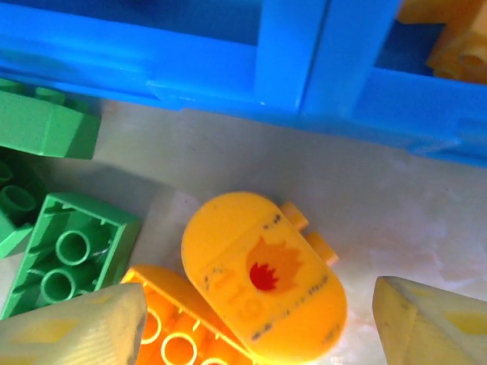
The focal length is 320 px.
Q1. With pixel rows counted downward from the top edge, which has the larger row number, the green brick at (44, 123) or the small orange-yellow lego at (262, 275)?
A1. the small orange-yellow lego

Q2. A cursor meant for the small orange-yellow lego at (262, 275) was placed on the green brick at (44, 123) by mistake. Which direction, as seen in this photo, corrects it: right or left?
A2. right

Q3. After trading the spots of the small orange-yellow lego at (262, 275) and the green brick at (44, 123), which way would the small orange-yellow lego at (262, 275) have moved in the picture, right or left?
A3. left

